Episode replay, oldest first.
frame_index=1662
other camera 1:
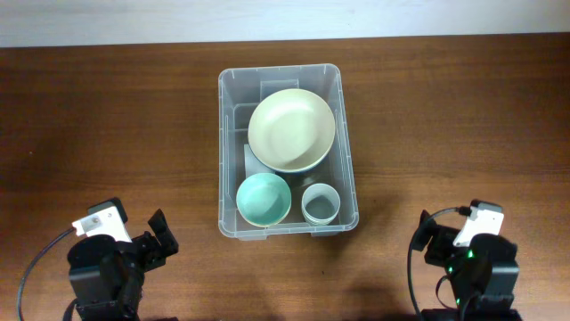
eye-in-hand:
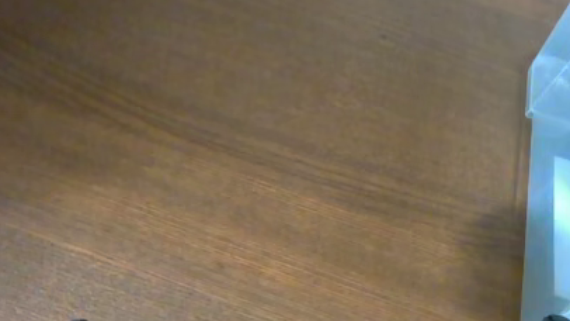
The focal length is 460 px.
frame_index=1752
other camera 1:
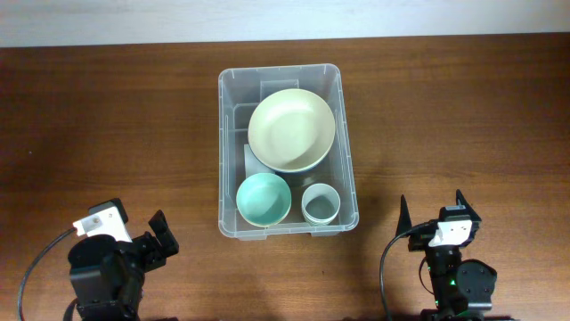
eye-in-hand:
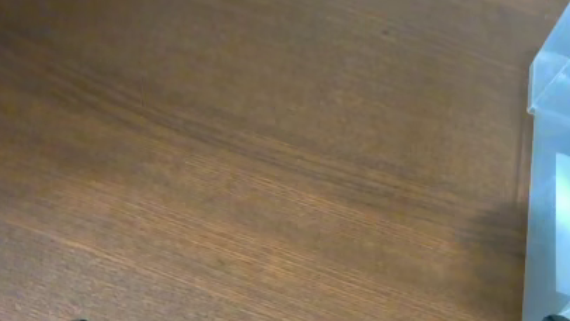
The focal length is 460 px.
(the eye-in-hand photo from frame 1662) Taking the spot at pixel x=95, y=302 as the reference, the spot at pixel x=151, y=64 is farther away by ten centimetres.
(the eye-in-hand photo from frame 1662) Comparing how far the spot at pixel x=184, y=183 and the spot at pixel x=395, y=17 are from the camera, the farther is the spot at pixel x=395, y=17.
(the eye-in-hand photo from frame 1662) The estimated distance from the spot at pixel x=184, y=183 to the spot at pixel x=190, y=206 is two centimetres.
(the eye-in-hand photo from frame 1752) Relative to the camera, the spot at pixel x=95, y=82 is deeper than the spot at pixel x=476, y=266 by six centimetres.
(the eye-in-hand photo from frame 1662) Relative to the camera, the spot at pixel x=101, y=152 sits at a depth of thirty-six centimetres.
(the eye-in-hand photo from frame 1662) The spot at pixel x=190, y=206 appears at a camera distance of thirty-four centimetres.
